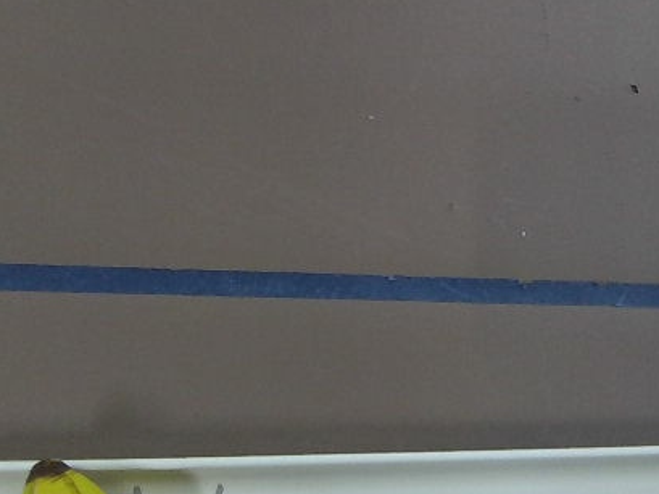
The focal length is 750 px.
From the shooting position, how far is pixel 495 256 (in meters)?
0.295

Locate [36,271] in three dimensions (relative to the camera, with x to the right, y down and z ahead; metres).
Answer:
(-0.106, 0.009, 0.277)

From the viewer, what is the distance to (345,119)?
29.5 centimetres

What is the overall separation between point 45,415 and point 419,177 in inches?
6.47

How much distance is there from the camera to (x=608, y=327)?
297 millimetres

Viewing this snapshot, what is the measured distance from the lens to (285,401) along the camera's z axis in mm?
281

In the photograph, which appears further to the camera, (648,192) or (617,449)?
(648,192)

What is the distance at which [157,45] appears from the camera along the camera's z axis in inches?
11.43

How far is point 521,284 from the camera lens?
295mm

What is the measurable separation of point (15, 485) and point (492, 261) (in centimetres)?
19.2

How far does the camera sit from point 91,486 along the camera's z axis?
0.249 meters

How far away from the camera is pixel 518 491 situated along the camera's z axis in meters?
0.284

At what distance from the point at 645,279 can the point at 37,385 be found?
0.237 metres

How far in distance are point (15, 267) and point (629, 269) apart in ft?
0.777

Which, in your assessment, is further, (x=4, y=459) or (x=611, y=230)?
(x=611, y=230)

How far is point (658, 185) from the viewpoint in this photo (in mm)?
306

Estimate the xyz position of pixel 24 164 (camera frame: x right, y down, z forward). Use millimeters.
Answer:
(-112, -30, 281)

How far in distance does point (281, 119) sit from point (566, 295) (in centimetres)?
13.3

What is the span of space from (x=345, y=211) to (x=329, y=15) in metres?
0.079

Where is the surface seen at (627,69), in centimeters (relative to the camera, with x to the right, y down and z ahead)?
(12.5, -7.5, 31.0)

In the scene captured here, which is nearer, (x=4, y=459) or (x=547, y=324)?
(x=4, y=459)
